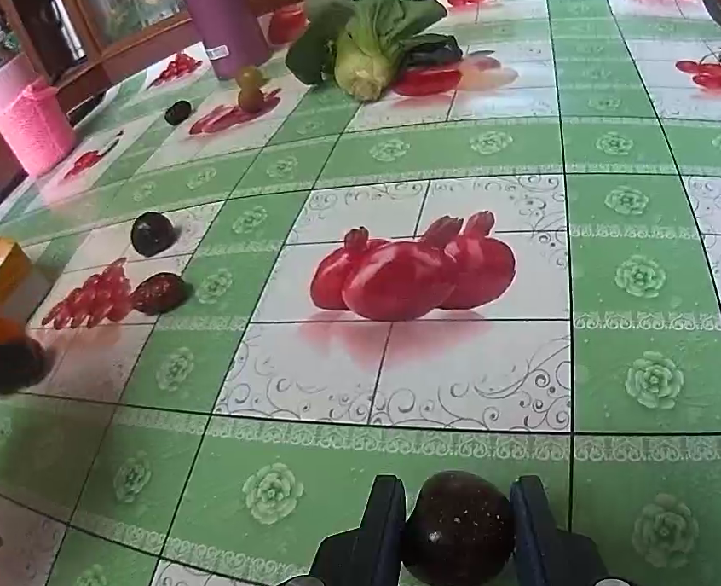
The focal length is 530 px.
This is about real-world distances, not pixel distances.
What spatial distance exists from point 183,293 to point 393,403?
0.135 meters

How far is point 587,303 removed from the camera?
0.178 m

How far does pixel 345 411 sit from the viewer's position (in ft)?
0.586

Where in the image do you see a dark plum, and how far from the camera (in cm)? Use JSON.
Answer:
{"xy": [458, 530], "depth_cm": 10.0}

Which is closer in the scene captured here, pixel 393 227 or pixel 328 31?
pixel 393 227

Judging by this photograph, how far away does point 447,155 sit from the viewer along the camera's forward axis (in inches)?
10.76

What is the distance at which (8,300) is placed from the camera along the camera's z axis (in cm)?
29.2

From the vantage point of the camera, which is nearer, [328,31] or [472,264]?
[472,264]

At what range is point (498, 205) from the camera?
0.232 meters

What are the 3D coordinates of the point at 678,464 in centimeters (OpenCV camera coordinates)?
(9.2, 4.9, 12.7)

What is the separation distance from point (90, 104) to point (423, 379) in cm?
73.4

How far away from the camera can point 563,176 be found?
23.5 centimetres

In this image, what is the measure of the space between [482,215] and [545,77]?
0.156 meters

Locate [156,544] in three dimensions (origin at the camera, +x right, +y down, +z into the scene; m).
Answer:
(-0.077, 0.086, 0.164)

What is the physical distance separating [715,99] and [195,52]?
58.9cm

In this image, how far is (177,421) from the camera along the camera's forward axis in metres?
0.200

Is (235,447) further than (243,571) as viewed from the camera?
Yes

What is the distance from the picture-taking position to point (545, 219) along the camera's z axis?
21.6 centimetres
